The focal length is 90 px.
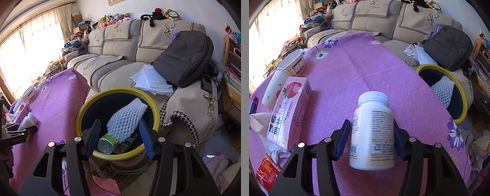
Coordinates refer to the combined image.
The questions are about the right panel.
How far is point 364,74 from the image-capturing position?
0.179 meters

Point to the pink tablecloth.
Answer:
[354, 72]

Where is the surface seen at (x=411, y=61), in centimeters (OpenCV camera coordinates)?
(30.9, -27.6, 58.5)

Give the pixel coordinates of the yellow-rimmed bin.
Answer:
(463, 96)

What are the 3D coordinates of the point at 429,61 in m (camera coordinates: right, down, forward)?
(0.394, -0.248, 0.472)

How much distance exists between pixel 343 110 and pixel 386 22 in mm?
1205

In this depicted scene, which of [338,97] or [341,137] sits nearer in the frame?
[341,137]

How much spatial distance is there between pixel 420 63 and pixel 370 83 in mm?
438

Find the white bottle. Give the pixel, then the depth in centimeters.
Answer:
(372,132), 7.9 centimeters

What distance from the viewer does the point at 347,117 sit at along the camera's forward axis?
133 mm

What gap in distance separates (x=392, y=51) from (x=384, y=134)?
724mm

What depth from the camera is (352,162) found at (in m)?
0.071

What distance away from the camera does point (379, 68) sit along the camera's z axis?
18.9cm

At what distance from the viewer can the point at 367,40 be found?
0.265 meters

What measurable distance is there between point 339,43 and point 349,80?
6.82 inches

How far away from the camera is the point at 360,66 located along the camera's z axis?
0.193 m

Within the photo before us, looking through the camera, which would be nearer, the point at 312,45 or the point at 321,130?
the point at 321,130

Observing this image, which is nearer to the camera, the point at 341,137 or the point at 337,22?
the point at 341,137

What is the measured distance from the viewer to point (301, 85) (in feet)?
0.399

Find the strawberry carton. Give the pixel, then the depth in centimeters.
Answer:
(289,111), 9.7 centimeters

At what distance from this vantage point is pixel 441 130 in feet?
0.373
